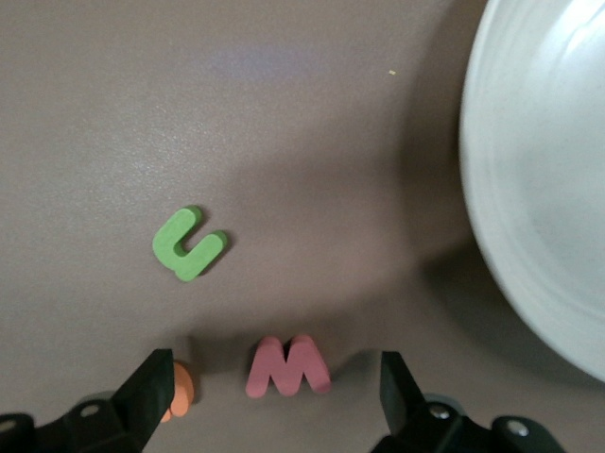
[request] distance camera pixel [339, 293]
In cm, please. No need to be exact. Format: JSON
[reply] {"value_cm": 15}
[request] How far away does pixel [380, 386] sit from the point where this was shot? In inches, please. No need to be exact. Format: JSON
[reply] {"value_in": 6}
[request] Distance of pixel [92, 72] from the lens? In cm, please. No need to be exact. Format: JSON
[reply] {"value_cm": 14}
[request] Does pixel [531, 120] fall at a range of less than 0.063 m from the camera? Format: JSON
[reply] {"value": false}
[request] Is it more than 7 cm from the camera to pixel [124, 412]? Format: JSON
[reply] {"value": true}
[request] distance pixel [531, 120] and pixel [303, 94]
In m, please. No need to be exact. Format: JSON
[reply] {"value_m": 0.08}
